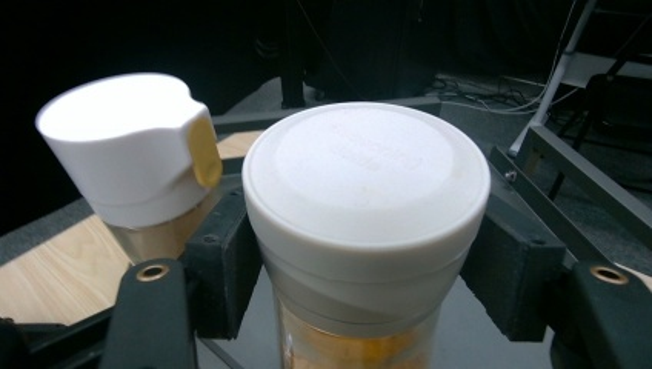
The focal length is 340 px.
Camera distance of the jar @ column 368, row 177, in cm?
7 centimeters

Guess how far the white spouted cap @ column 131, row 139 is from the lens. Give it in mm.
106 millimeters

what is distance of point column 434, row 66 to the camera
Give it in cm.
249 centimeters

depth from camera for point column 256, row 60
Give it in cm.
176 centimeters

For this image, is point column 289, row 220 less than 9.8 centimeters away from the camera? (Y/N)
Y

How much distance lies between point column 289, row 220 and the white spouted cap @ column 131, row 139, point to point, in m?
0.07 meters

